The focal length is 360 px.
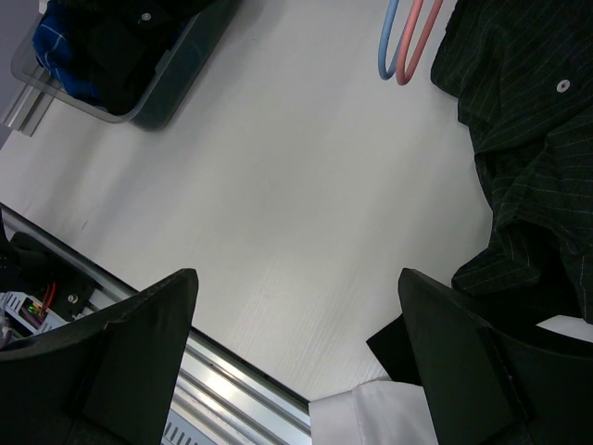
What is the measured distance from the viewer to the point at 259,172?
51.6 cm

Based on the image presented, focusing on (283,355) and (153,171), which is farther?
(153,171)

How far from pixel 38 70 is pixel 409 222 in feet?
2.178

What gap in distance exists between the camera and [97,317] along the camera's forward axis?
9.1 cm

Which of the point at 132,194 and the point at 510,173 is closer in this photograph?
the point at 510,173

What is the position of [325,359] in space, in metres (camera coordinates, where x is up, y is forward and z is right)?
(-0.157, 0.429, 0.030)

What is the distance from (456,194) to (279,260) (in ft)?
0.767

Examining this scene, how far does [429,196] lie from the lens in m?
0.441

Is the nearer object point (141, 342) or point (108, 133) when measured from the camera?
point (141, 342)

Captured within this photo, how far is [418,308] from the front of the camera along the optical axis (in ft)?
0.410

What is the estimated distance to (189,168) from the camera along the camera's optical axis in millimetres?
551

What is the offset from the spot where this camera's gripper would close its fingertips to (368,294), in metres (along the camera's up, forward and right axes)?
(-0.062, 0.285, 0.083)

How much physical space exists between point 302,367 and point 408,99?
0.368 meters

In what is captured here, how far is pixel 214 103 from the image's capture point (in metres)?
0.568

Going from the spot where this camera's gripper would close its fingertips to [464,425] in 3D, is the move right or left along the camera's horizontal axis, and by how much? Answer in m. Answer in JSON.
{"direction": "right", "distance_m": 0.043}

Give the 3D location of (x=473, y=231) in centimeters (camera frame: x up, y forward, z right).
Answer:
(-0.6, 41.7, 20.1)

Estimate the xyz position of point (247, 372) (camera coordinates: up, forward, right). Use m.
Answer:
(-0.182, 0.452, -0.065)

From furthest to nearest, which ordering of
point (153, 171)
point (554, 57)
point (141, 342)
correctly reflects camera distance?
point (153, 171), point (554, 57), point (141, 342)

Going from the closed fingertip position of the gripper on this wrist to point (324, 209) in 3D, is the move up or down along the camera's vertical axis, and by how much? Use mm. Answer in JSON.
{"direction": "up", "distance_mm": 42}

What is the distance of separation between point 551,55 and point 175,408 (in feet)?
1.899

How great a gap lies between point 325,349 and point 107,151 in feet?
1.575

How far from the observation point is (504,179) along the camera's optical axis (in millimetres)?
362

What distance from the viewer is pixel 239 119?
548 millimetres

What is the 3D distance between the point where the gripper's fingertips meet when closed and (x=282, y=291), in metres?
0.322

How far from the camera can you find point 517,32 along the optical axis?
0.361m

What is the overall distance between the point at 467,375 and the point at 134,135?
0.628 metres

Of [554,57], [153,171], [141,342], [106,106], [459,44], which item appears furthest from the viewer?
[153,171]
